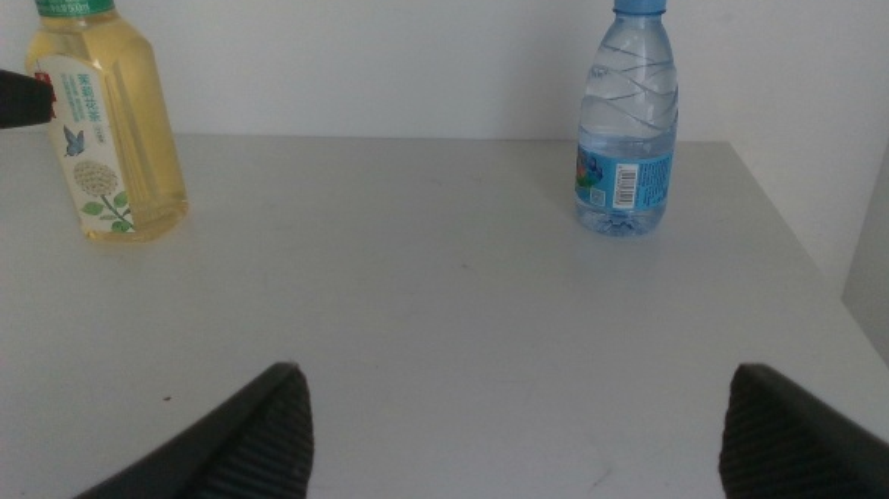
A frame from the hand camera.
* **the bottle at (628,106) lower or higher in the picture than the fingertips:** higher
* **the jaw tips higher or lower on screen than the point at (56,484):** higher
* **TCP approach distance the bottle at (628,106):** 34 centimeters
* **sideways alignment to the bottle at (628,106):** 8 centimeters right
